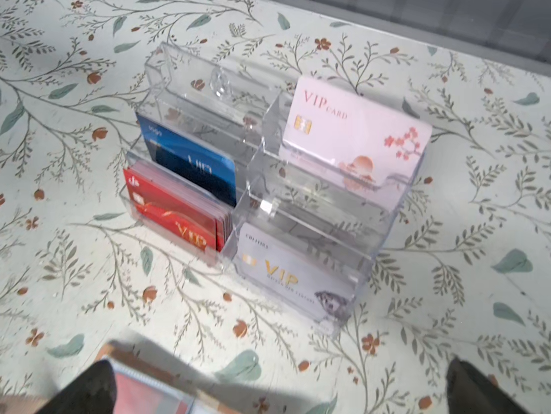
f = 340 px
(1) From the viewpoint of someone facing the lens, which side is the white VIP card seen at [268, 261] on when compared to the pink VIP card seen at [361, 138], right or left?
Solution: Right
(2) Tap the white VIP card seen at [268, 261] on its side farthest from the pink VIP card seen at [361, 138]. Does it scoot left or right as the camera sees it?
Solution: Right
